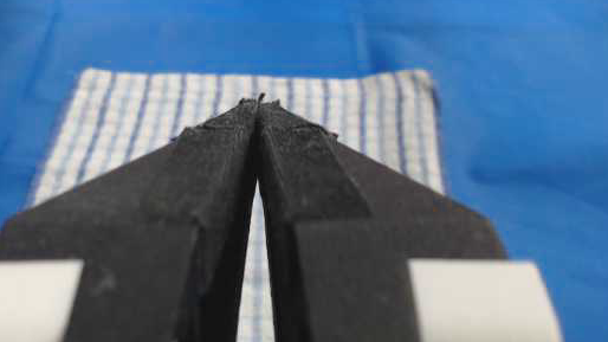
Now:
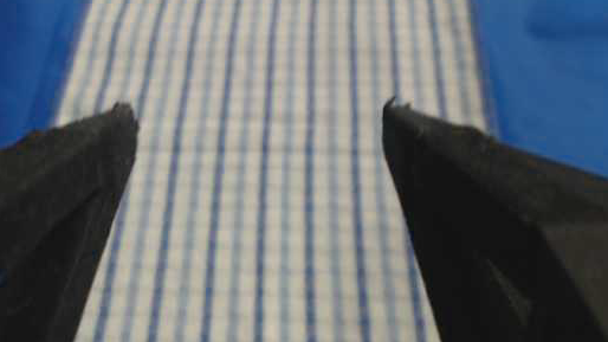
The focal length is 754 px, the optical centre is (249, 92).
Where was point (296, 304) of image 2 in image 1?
out of view
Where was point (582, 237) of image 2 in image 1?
on the gripper
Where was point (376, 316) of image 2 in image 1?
out of view
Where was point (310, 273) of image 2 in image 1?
out of view
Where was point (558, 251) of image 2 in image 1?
on the gripper
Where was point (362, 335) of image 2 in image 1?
out of view
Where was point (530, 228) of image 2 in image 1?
on the gripper
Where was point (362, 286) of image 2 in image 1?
out of view
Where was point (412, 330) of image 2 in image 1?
out of view
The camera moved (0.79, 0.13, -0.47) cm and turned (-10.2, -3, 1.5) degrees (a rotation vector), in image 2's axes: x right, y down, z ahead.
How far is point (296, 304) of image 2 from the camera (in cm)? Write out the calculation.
In image 1: out of view, so can't triangulate
Estimated depth ≈ 35.9 cm
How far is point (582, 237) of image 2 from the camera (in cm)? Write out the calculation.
In image 1: it moves with the camera, so can't triangulate
Estimated depth ≈ 9.1 cm
